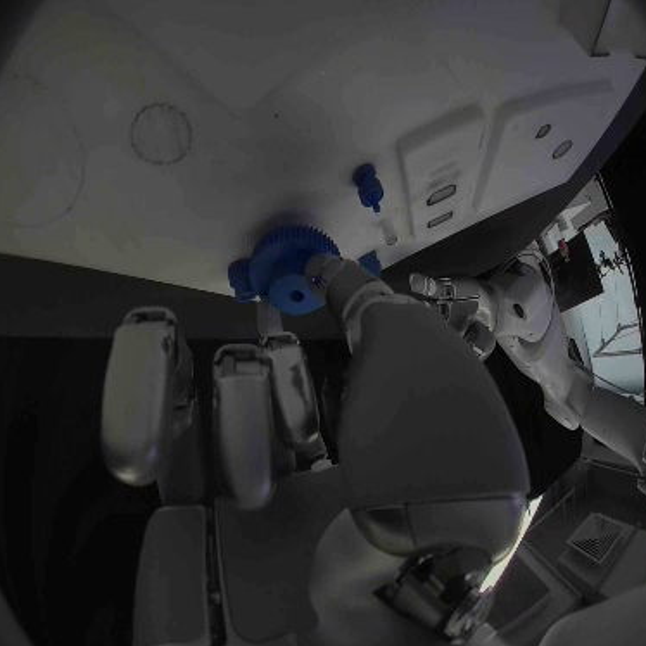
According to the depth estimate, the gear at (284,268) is 14.1 cm from the camera.
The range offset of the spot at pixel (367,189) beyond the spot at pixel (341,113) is 3.4 cm.
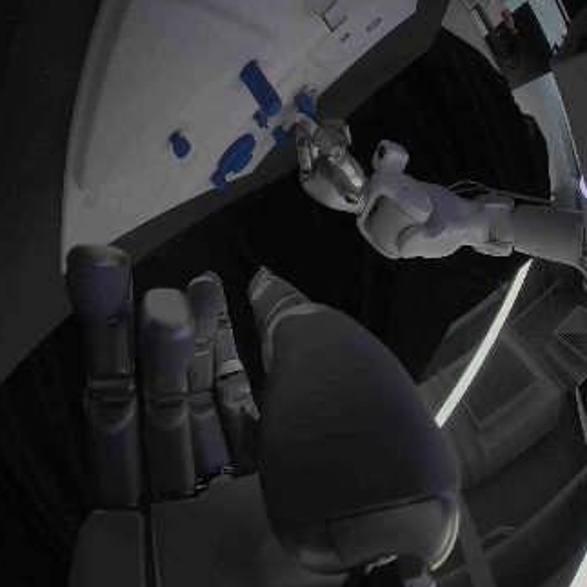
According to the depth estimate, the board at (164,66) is 10.3 cm from the camera.
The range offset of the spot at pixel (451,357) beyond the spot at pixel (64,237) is 235.8 cm.
